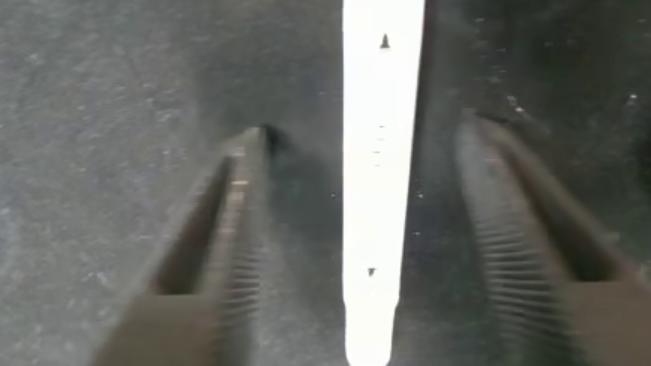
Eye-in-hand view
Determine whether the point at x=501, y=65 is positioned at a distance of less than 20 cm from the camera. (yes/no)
Yes.
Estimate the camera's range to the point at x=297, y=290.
15 cm.
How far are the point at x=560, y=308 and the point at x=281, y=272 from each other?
9 cm.
